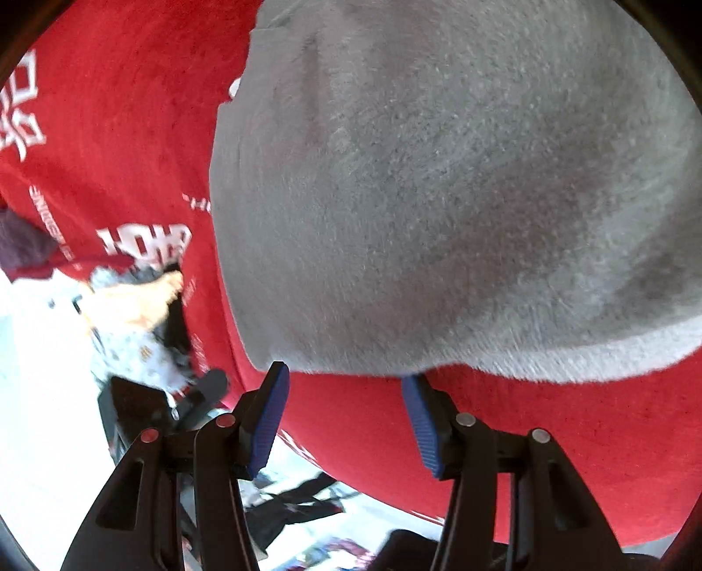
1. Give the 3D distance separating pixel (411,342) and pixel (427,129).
80 mm.
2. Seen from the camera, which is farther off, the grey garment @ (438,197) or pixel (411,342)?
Pixel (411,342).
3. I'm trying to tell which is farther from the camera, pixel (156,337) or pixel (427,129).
Pixel (156,337).
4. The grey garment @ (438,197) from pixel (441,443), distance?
77 mm.
